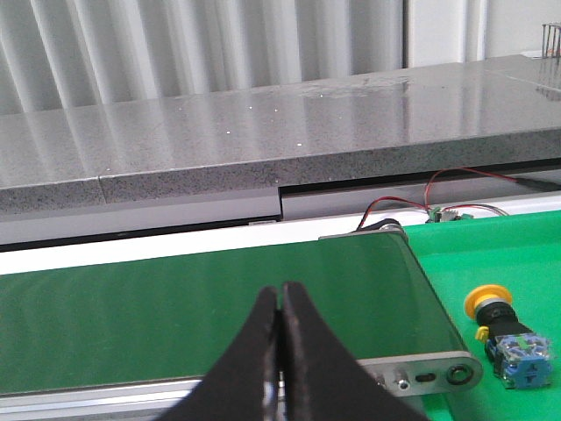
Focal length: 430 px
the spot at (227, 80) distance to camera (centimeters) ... 102.7
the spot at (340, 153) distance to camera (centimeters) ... 54.0
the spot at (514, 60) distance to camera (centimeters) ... 99.1
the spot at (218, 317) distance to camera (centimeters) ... 31.4
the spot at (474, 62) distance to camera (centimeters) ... 102.3
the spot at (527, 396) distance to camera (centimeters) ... 30.0
